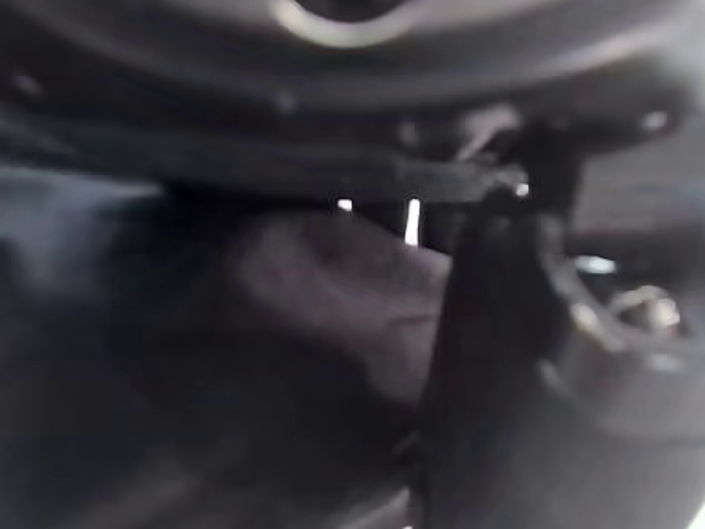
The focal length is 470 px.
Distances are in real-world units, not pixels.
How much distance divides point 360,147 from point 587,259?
0.028 metres

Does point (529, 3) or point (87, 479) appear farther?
point (87, 479)

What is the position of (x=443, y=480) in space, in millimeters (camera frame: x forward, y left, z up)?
(65, -13, -30)

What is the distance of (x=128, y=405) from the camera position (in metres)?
0.075

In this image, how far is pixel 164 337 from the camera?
3.20 inches

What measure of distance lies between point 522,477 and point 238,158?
0.052m

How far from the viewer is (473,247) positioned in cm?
5.9

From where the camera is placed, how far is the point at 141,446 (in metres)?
0.072

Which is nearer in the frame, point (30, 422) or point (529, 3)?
point (529, 3)

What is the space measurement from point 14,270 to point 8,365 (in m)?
0.016

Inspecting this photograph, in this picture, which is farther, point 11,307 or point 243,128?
point 11,307

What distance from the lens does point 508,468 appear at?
0.055 metres

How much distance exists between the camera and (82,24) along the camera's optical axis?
0.147 ft

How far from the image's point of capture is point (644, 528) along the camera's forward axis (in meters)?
0.052

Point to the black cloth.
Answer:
(46, 397)

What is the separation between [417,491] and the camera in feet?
0.242

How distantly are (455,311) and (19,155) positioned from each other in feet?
0.278

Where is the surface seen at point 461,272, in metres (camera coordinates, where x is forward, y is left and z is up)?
(0.061, -0.014, -0.001)
